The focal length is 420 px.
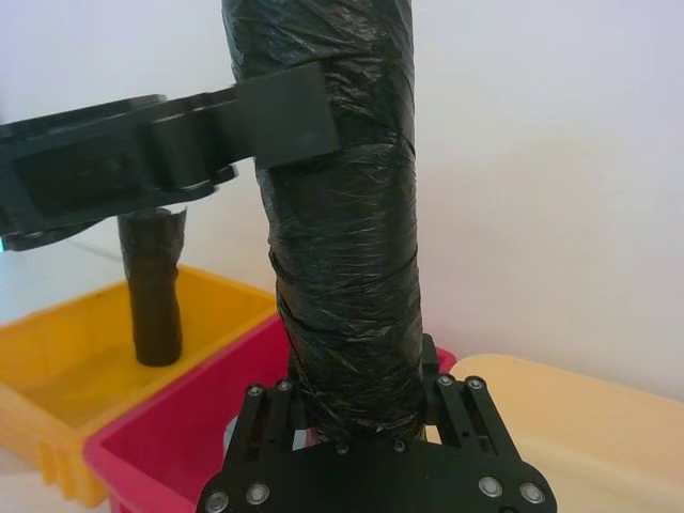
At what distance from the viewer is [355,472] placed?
0.11 metres

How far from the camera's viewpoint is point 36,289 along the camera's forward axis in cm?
57.0

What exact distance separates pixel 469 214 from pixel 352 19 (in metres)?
0.30

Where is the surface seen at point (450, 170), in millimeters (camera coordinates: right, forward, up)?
(97, 368, 76)

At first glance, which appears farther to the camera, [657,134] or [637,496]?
[637,496]

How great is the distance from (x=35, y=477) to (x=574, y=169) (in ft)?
1.53

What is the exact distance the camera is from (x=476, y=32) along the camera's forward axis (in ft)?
1.05

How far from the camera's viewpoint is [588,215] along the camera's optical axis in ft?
1.08

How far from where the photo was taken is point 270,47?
3.92 inches

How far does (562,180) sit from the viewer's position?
328 mm

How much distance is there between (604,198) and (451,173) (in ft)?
0.39

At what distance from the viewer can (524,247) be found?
36.1 centimetres

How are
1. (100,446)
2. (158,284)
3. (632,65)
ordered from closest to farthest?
(100,446)
(632,65)
(158,284)

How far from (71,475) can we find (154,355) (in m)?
0.16

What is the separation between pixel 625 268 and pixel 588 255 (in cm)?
2.8

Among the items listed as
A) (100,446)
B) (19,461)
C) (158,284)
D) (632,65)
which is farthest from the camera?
(158,284)

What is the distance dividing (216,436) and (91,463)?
11.9 centimetres

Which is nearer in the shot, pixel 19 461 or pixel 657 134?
pixel 657 134

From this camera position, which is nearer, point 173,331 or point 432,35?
point 432,35

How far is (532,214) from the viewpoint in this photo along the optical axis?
1.142 feet

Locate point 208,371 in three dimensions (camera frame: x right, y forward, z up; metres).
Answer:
(-0.103, 0.333, -0.091)

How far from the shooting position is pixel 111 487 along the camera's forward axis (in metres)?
0.23

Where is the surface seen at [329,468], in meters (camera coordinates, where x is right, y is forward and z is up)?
(-0.002, 0.110, -0.055)
